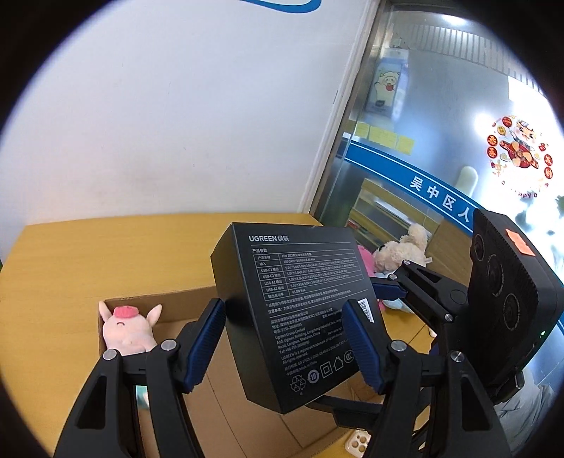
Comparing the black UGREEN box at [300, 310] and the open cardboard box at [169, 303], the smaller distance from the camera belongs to the black UGREEN box.
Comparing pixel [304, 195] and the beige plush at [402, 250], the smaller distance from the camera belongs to the beige plush at [402, 250].
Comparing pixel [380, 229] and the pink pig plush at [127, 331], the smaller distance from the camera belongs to the pink pig plush at [127, 331].
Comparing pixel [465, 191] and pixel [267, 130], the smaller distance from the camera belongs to pixel [465, 191].
